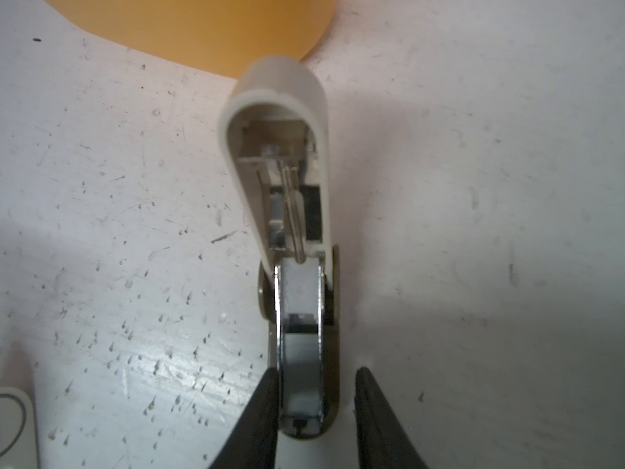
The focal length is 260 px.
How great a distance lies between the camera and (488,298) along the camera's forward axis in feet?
0.34

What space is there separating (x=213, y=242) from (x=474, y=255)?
111 millimetres

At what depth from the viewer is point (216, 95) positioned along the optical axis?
0.410ft

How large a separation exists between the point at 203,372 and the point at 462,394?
0.10 meters

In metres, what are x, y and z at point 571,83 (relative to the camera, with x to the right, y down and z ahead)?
(0.115, -0.062, 0.112)

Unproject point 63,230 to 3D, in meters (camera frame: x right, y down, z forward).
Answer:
(-0.114, -0.002, 0.123)

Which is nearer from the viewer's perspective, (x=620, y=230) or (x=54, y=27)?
(x=620, y=230)

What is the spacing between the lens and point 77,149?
0.13 meters

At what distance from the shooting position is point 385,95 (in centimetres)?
11.8

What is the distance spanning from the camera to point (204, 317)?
0.370ft

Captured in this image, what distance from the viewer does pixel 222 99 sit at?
12.5 centimetres

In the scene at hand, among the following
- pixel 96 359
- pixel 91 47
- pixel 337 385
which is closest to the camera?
pixel 337 385

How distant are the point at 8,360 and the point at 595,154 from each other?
0.27 meters

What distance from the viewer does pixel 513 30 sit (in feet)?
0.39

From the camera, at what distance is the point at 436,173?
0.368 feet

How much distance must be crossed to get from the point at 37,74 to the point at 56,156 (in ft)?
0.15

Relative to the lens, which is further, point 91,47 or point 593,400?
point 91,47

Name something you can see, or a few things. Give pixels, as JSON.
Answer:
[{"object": "white stapler", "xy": [282, 134]}]
